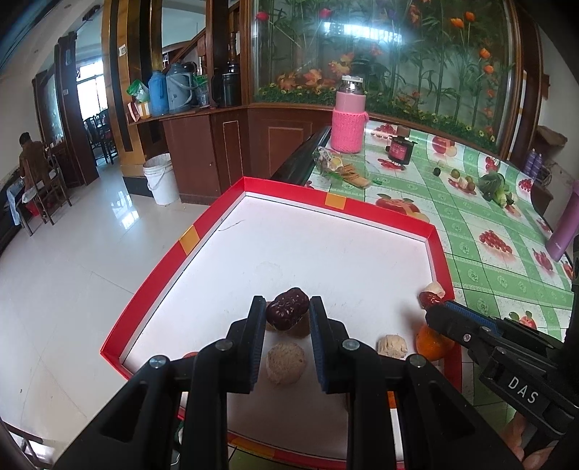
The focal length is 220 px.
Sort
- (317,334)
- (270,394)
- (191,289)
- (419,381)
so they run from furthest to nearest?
(191,289) → (270,394) → (317,334) → (419,381)

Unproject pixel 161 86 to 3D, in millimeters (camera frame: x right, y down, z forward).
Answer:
(-850, -1068, 1045)

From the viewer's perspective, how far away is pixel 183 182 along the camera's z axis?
1.543 metres

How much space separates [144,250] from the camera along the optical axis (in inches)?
50.61

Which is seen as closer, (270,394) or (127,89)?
(270,394)

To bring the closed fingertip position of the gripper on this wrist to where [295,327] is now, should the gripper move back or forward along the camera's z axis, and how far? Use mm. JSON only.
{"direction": "forward", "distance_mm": 33}

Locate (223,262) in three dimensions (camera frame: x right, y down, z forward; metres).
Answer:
(-0.062, 0.018, 0.211)

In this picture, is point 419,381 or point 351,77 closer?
point 419,381

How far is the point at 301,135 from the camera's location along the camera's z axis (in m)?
1.261

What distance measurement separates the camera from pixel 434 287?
0.173 m

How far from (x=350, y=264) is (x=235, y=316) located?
12.3 cm

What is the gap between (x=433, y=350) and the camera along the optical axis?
0.429 feet

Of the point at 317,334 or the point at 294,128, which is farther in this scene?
the point at 294,128

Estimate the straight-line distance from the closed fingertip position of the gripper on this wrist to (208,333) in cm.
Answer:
7.6

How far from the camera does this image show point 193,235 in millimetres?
207

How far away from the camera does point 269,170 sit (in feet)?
4.907

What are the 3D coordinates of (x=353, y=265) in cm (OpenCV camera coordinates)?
(6.7, 2.1, 21.9)

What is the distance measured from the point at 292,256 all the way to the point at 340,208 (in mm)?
95

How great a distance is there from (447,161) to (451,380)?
631 mm

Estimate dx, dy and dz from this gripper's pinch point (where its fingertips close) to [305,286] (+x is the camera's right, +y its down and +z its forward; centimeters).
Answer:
(1.7, 0.3, 6.7)

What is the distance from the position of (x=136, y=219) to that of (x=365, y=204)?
6.089 ft

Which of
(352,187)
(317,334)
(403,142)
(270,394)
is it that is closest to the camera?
(317,334)

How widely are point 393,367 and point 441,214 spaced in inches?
13.34

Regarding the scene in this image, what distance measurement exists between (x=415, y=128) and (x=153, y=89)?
1719 mm

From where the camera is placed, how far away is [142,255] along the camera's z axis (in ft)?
4.093

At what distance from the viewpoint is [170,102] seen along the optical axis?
110.2cm

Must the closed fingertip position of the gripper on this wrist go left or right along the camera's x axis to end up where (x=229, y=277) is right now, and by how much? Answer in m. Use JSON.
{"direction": "left", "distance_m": 0.053}
